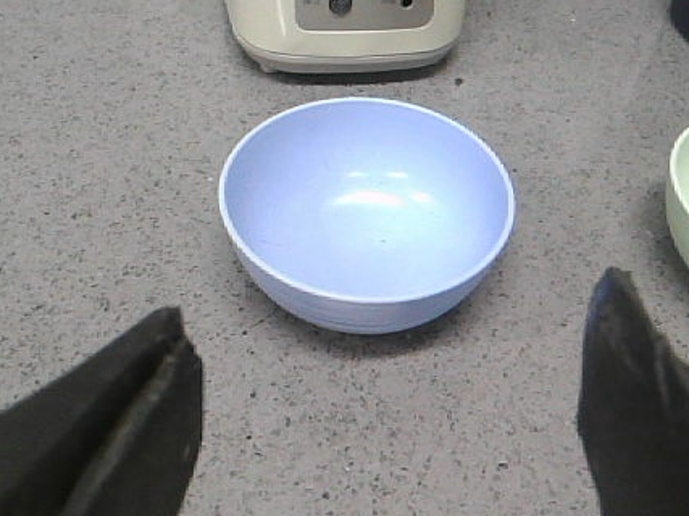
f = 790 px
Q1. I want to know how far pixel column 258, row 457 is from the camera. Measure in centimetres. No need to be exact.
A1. around 33 cm

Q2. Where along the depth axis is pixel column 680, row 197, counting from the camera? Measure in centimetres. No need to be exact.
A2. around 36 cm

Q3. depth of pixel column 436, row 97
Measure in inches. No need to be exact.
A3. around 20 in

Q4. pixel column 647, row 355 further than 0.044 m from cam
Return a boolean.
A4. true

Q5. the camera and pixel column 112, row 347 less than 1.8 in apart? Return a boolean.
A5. false

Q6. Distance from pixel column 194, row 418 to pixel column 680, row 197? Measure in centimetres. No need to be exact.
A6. around 31 cm

